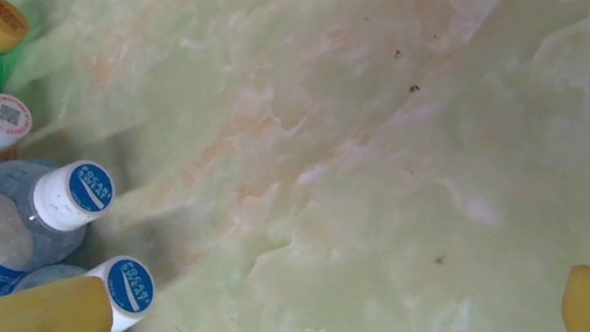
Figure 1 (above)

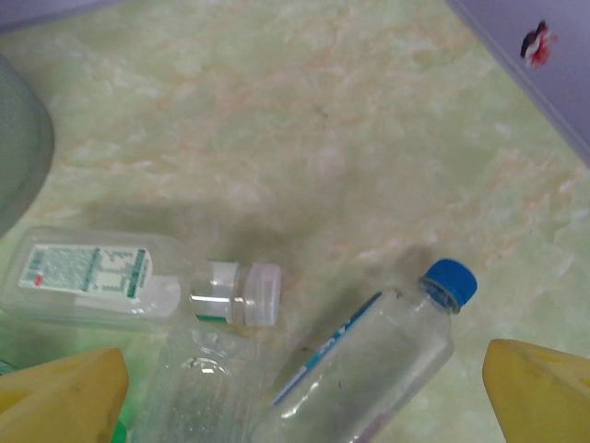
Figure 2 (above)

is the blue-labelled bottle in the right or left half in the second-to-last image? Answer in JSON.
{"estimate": "left"}
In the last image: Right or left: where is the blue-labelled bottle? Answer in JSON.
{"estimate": "right"}
